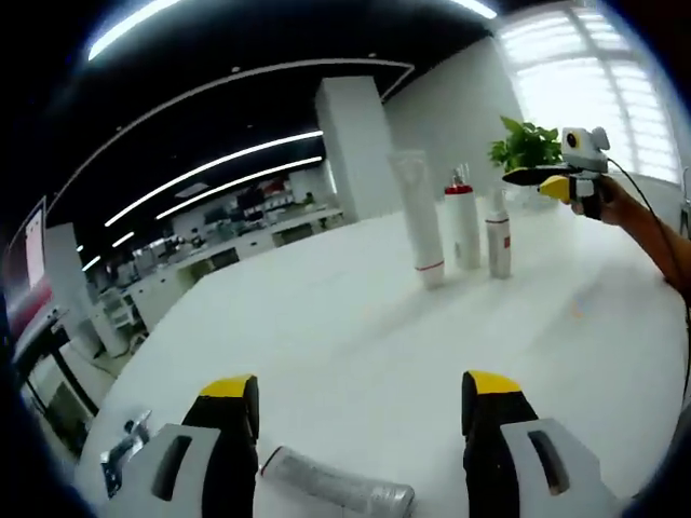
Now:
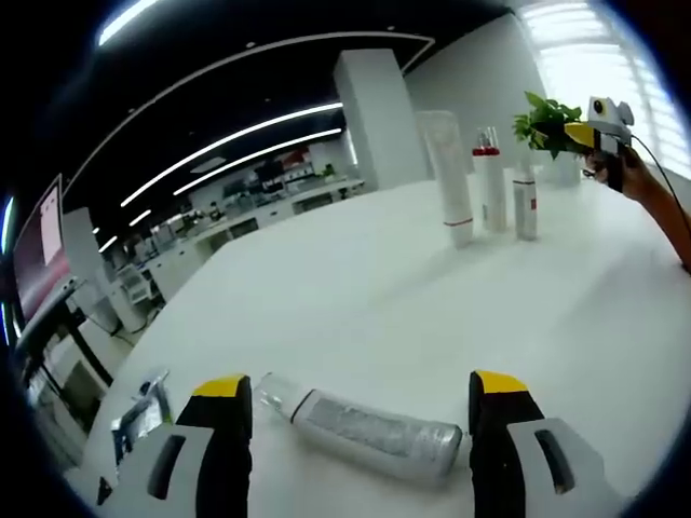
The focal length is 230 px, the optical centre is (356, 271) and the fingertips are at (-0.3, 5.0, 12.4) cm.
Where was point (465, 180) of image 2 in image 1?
[436, 222]
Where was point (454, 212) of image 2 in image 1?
[424, 255]
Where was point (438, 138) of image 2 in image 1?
[409, 180]
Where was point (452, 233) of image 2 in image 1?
[424, 275]
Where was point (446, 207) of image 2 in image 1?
[417, 251]
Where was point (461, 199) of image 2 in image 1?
[432, 241]
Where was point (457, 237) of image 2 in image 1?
[428, 279]
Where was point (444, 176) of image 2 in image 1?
[414, 219]
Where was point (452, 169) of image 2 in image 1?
[423, 212]
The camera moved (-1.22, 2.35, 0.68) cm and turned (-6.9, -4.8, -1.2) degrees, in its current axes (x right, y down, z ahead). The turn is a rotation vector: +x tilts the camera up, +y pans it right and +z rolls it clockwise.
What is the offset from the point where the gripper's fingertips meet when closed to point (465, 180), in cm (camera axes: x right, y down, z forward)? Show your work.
Same point in image 1: (436, 222)
Lens distortion: too large to triangulate
Depth by eye ≈ 26.4 cm
Right of the camera ≈ 14.6 cm
Down from the camera ≈ -12.1 cm
From the fingertips = (right, down, depth) − fingertips = (14.6, -12.1, 26.4) − (-0.3, 5.0, 12.4) = (14.9, -17.1, 14.0) cm
Between the fingers? no
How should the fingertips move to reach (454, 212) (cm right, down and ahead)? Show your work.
Same point in image 1: (424, 255)
Lens distortion: too large to triangulate
Depth by eye ≈ 27.4 cm
Right of the camera ≈ 12.7 cm
Down from the camera ≈ -7.8 cm
From the fingertips = (right, down, depth) − fingertips = (12.7, -7.8, 27.4) − (-0.3, 5.0, 12.4) = (13.0, -12.8, 15.0) cm
Between the fingers? no
